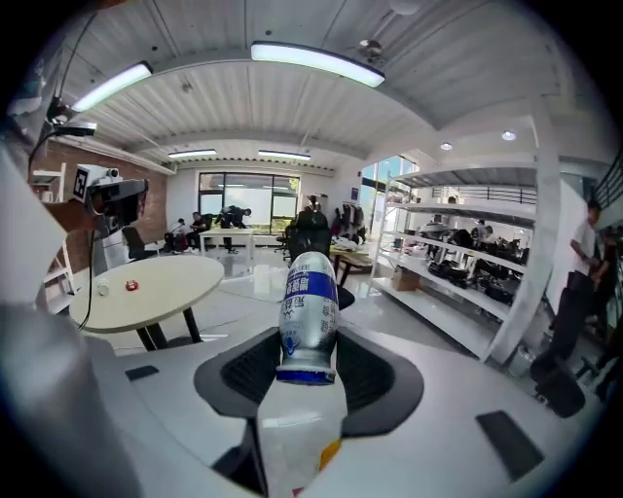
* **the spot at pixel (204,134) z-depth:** 2.27 meters
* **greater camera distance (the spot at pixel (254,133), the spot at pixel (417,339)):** the spot at pixel (254,133)
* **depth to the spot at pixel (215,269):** 0.94 meters
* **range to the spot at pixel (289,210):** 5.33 meters
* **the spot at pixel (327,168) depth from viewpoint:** 5.01 meters
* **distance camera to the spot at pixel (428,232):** 1.70 meters
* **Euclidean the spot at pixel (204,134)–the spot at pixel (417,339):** 5.11 meters
